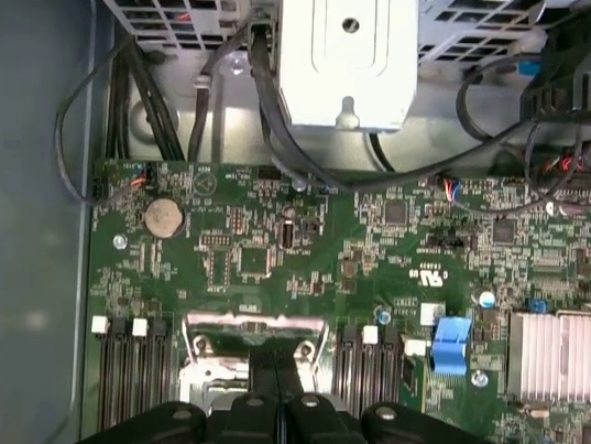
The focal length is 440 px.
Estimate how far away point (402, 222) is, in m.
0.232
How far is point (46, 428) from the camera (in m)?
0.199
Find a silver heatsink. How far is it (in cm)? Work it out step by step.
Location: (554, 349)
Edges: (554, 400), (556, 316)
Apparent size = √((556 − 554)² + (400 − 316)²) = 84 px
Physical size ≈ 4.3 cm
Depth = focal length × physical size ÷ apparent size = 440 × 4.3 ÷ 84 = 22.5 cm
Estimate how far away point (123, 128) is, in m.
0.250
